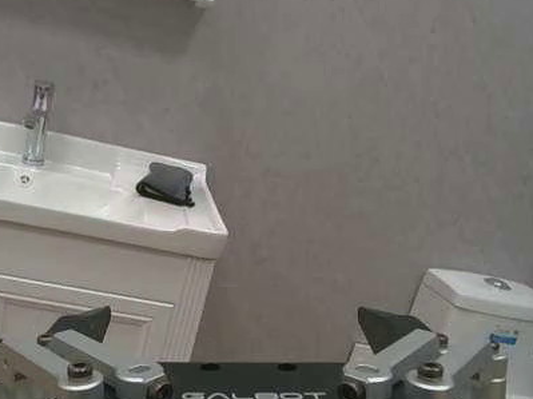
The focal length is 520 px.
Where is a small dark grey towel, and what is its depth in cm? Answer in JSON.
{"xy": [167, 183], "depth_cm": 112.3}
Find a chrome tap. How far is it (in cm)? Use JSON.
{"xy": [43, 92], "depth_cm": 110.7}
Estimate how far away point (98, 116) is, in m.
1.227
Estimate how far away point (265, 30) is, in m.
1.216
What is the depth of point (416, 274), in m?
1.418
